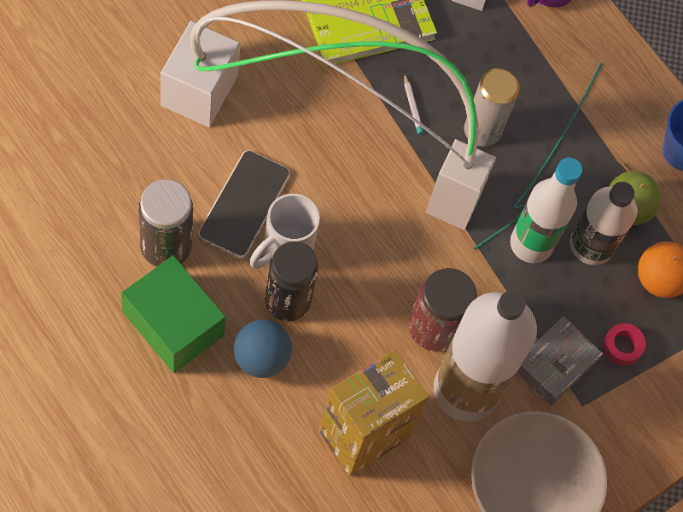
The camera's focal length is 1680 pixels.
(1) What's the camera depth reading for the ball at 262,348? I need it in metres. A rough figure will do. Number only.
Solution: 2.1
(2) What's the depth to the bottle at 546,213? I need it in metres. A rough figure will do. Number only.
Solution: 2.1
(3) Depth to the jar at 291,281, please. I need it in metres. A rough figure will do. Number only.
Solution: 2.1
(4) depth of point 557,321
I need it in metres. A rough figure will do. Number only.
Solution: 2.2
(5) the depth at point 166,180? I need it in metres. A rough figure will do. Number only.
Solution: 2.1
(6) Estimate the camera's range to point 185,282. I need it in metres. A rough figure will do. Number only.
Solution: 2.1
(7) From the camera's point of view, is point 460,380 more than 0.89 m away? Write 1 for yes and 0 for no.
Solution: 1
